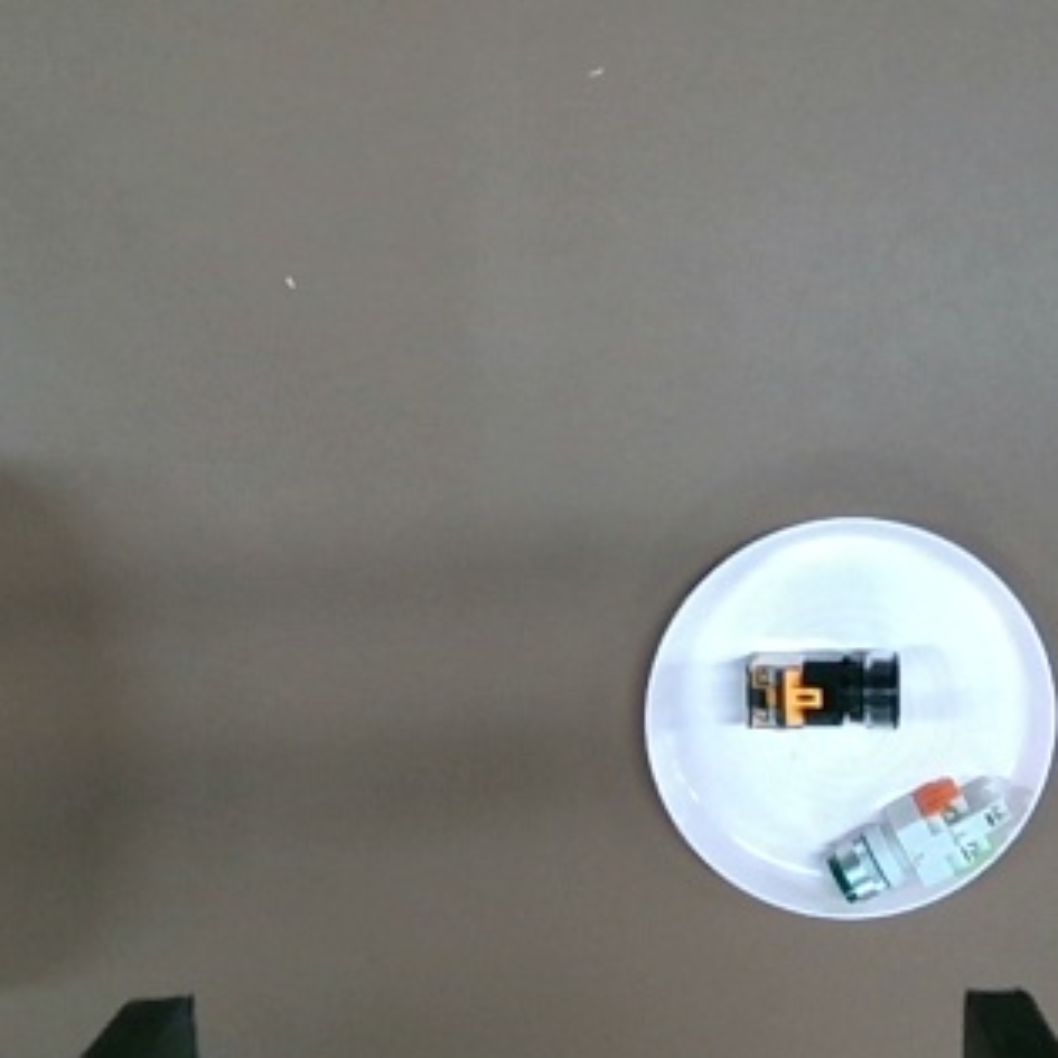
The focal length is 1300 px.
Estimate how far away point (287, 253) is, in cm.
59.5
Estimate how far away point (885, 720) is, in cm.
57.3
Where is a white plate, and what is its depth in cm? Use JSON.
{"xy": [760, 801], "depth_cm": 60.9}
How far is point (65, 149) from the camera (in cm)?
59.5
